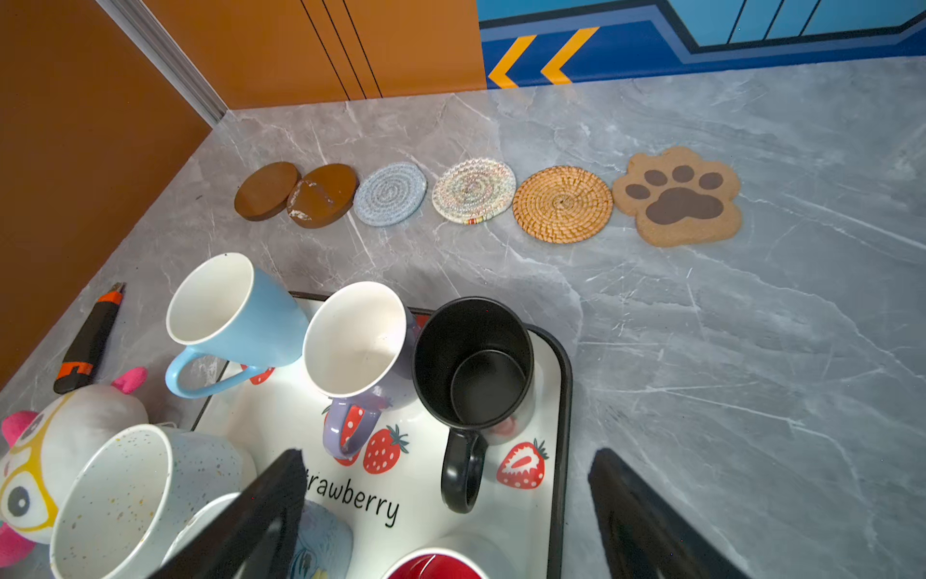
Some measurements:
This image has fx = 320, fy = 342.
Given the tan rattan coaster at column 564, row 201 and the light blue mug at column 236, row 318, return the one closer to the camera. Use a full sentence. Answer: Checking the tan rattan coaster at column 564, row 201 against the light blue mug at column 236, row 318, the one with less depth is the light blue mug.
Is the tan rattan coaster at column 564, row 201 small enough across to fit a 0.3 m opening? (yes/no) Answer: Yes
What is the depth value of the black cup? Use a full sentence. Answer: The depth of the black cup is 0.300 m.
